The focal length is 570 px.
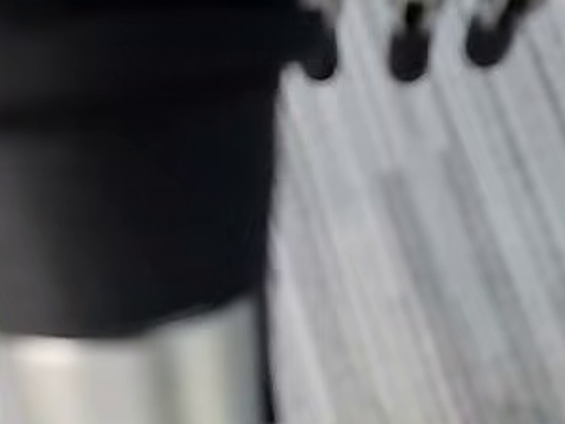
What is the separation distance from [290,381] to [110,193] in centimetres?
60.7

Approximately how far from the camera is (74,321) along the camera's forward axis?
0.078 metres

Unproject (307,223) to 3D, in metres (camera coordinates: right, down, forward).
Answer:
(0.030, 0.013, 0.658)

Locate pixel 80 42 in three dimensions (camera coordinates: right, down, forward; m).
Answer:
(-0.016, -0.013, 0.045)

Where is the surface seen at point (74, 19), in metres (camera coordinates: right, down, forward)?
(-0.016, -0.015, 0.045)

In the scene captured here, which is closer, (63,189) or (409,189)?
(63,189)

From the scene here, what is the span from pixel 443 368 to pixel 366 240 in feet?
0.506

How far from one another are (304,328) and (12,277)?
58.4cm

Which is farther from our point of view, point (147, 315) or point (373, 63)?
point (373, 63)

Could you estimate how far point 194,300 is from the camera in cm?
6.1

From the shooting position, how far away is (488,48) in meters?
0.176

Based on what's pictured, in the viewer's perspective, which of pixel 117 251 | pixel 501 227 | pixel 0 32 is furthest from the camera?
pixel 501 227

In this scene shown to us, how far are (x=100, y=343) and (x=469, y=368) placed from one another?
1.752 feet

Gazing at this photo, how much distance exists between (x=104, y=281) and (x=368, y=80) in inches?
23.66

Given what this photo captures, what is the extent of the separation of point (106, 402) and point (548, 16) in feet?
1.981

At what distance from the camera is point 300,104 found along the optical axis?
68.2cm

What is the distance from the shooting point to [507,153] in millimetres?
559

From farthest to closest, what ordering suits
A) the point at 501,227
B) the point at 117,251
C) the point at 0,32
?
the point at 501,227 > the point at 117,251 > the point at 0,32

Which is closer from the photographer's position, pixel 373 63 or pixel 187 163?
pixel 187 163

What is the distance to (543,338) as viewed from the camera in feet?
1.718

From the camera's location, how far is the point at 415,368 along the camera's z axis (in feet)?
1.890

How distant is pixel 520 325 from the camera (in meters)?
0.534

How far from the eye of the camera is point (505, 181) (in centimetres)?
55.7
